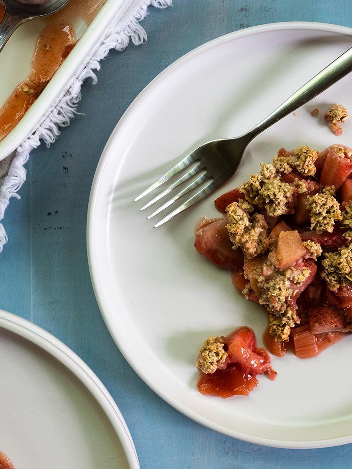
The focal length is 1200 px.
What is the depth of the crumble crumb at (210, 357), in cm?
67.0
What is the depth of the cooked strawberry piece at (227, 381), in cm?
67.8
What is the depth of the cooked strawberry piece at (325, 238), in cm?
66.5
